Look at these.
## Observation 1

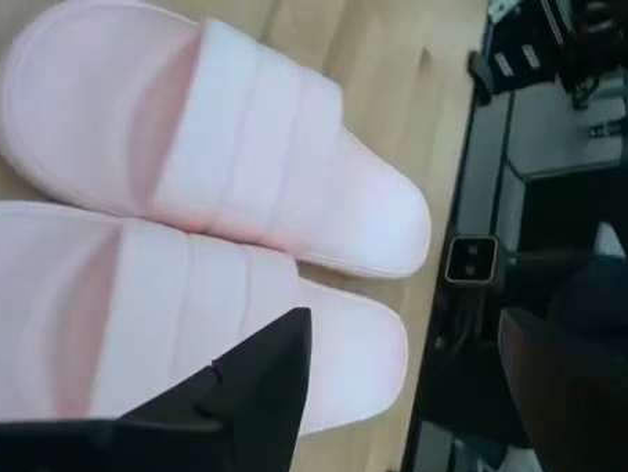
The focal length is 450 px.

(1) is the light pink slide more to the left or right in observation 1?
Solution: left
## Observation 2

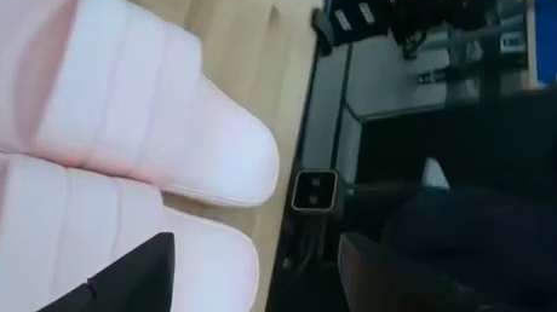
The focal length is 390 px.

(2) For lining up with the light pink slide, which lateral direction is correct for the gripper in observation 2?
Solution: left
